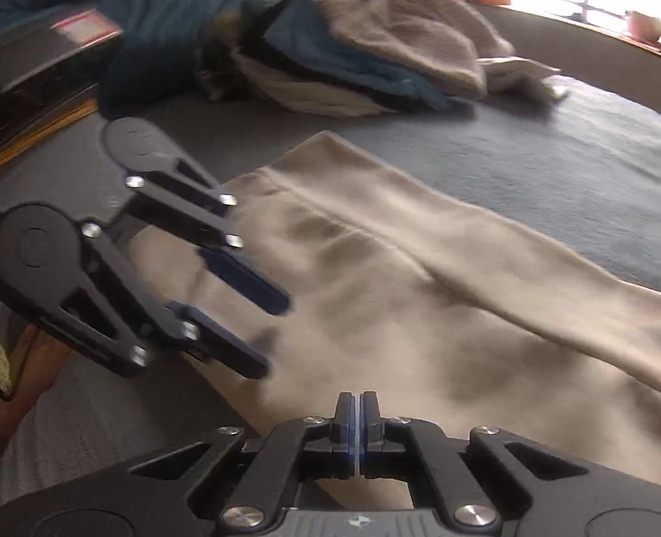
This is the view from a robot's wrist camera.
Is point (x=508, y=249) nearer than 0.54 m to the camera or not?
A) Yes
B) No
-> A
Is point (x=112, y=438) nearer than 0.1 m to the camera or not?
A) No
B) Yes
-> A
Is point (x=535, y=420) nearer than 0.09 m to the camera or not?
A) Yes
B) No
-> B
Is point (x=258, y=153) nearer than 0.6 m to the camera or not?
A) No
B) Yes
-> B
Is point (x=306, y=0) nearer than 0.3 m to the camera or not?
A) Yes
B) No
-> B
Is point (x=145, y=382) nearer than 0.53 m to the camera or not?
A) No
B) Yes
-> B
